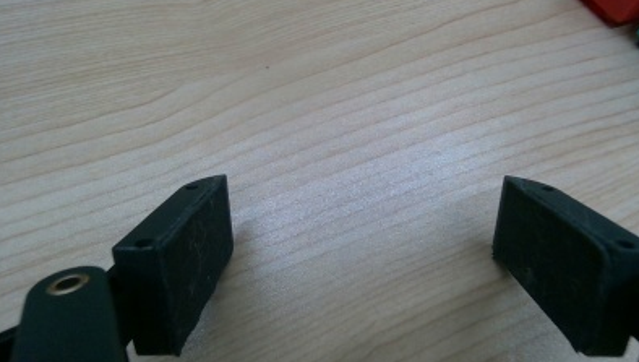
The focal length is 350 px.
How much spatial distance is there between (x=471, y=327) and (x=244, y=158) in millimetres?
84

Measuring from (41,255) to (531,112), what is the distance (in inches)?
6.51

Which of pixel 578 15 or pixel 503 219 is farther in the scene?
pixel 578 15

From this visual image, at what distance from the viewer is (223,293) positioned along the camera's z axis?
0.098 m

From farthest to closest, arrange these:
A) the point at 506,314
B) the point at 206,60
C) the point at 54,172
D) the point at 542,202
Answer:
the point at 206,60, the point at 54,172, the point at 506,314, the point at 542,202

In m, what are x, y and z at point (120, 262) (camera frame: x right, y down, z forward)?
(-0.032, 0.013, 0.057)

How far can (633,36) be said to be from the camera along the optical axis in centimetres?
14.2

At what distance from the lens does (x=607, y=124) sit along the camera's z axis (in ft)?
0.398

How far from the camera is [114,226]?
0.354 ft

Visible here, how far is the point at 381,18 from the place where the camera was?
0.492ft

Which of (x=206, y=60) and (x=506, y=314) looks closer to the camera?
(x=506, y=314)

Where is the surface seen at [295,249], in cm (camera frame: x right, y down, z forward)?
(-0.7, 2.0, 10.3)

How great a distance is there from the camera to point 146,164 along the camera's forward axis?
0.118m

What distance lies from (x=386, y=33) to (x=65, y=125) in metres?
0.127

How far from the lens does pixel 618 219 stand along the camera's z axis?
0.105 meters

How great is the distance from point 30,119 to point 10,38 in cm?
4.8

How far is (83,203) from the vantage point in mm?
112

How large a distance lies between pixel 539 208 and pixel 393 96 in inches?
2.81

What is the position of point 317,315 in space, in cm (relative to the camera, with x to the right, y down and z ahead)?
(-0.1, 3.6, 9.4)

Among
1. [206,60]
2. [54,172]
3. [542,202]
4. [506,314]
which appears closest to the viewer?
[542,202]

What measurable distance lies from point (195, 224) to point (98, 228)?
0.058m

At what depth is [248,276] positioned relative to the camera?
10.0 centimetres

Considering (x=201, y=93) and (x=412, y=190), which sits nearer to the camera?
(x=412, y=190)
